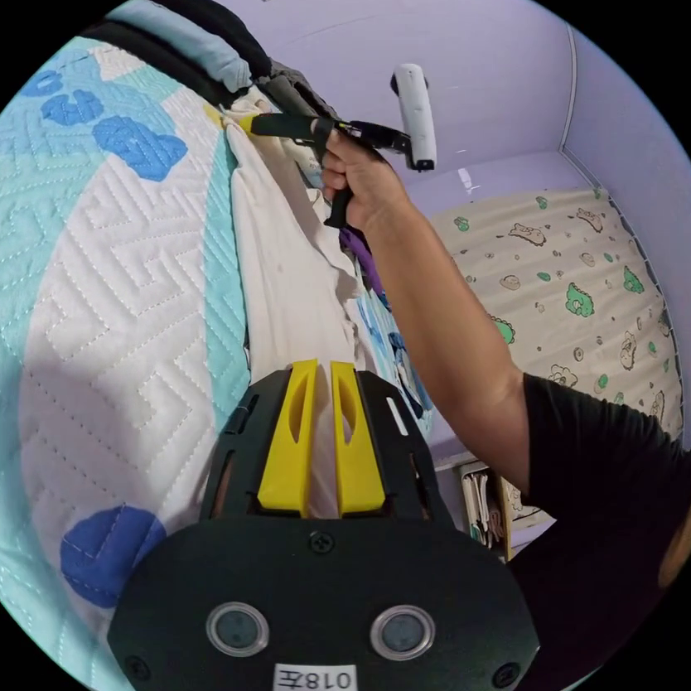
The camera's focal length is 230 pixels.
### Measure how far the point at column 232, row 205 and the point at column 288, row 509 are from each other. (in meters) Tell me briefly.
0.21 meters or so.

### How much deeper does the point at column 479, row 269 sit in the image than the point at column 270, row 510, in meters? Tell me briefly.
by 1.15 meters

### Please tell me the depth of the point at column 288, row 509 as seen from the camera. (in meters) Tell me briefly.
The camera is 0.06 meters from the point at column 288, row 509.

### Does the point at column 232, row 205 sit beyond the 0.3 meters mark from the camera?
no

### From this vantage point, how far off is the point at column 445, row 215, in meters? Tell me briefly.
The depth is 1.32 meters.

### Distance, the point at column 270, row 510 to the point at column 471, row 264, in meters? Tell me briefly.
Just about 1.49 meters.

